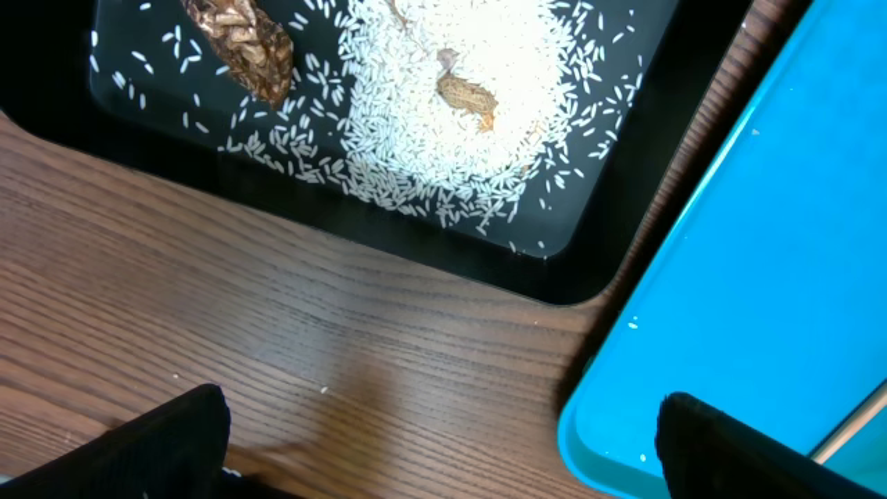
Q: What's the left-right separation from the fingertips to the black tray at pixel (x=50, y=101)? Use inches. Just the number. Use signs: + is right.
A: -6.6
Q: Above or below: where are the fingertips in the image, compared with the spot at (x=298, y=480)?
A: above
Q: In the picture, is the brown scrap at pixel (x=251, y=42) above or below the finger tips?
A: above
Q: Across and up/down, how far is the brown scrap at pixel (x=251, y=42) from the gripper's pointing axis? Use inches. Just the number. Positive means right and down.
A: -3.1, -2.7
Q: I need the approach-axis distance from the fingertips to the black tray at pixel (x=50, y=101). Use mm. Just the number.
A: 126
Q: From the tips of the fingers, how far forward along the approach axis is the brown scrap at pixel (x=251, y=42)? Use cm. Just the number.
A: 12.9
